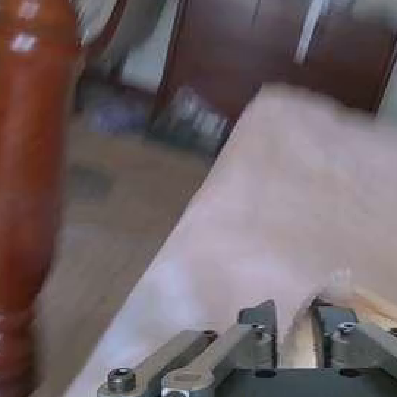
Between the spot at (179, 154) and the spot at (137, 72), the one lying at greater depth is the spot at (137, 72).
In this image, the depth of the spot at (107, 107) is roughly 318 cm.
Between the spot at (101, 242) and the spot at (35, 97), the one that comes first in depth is the spot at (35, 97).
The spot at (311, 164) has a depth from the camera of 107 cm.
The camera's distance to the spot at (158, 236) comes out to 205 cm.
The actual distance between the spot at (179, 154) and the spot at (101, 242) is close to 105 cm.
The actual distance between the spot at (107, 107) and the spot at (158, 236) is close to 134 cm.
